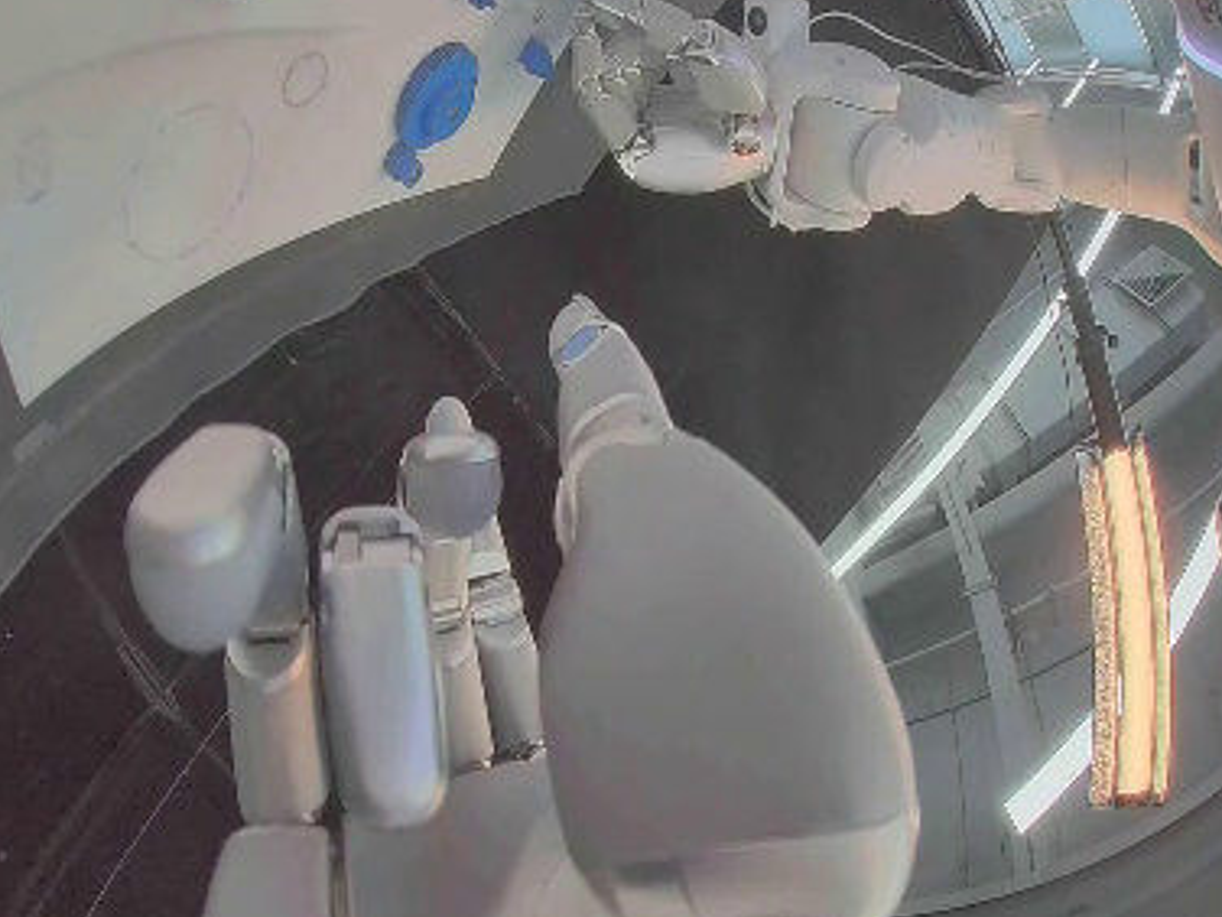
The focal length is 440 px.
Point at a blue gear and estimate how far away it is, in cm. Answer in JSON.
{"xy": [440, 92], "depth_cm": 20.7}
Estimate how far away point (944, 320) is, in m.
0.906
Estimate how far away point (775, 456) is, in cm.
102.5
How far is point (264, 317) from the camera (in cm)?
24.4
